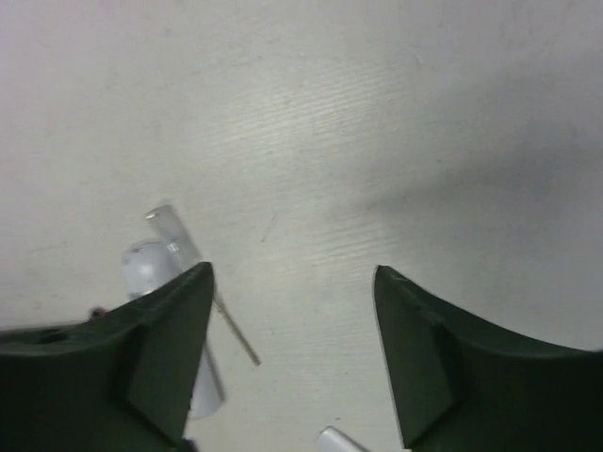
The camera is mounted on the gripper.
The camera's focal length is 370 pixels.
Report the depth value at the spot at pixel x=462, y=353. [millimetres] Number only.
69
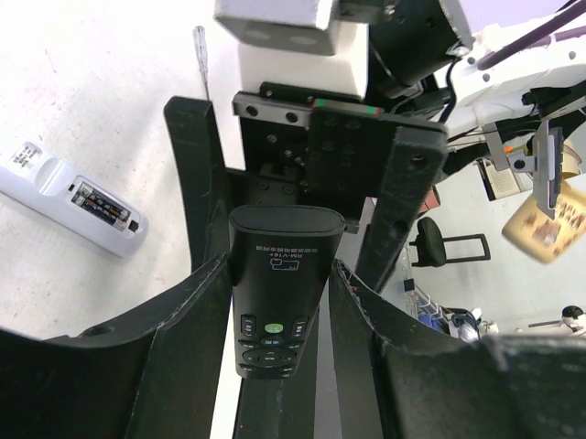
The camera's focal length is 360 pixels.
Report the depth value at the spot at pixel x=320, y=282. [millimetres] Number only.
136
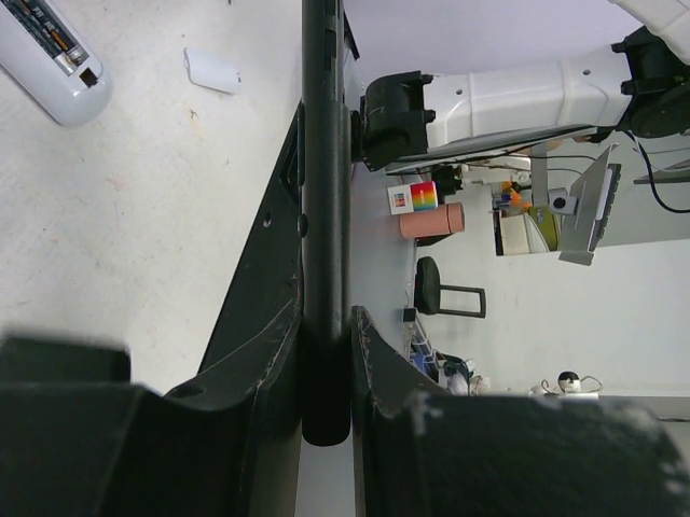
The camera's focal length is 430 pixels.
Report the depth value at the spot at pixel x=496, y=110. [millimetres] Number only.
424
